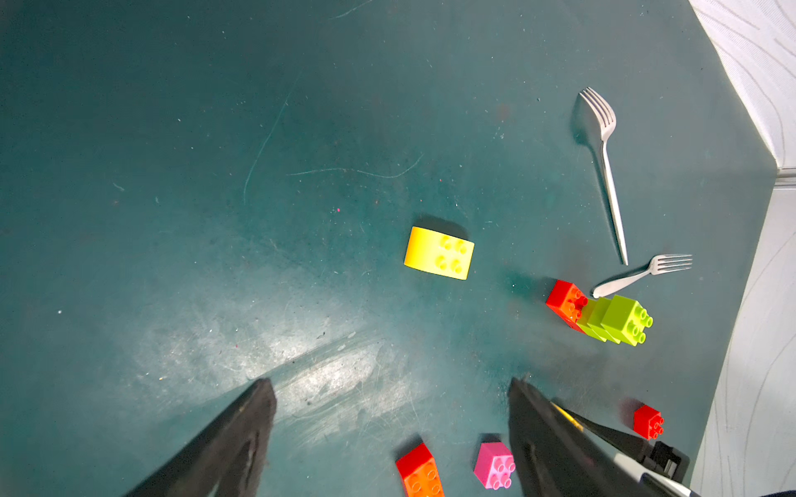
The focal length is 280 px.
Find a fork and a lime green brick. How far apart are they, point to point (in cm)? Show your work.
Fork: pixel (667, 263), depth ≈ 42.3 cm
Lime green brick: pixel (626, 319), depth ≈ 25.6 cm
Offset across the image ≈ 20.7 cm
Depth offset = 42.3 - 25.6 = 16.7 cm
Straight-line distance = sqrt(offset across the image^2 + depth offset^2) = sqrt(20.7^2 + 16.7^2) = 26.6 cm
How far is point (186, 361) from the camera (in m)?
0.180
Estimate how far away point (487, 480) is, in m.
0.284
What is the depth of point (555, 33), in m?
0.284
